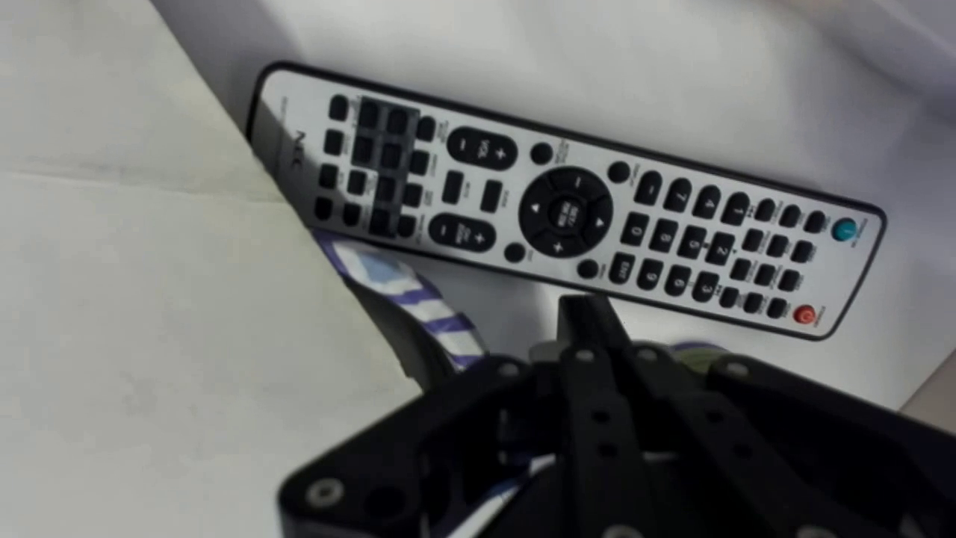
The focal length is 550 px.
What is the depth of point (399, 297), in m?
0.167
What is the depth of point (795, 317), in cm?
19.1
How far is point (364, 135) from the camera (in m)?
0.166
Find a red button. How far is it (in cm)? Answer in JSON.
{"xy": [804, 314], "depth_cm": 19.0}
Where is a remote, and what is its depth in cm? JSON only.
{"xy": [459, 184], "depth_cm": 17.2}
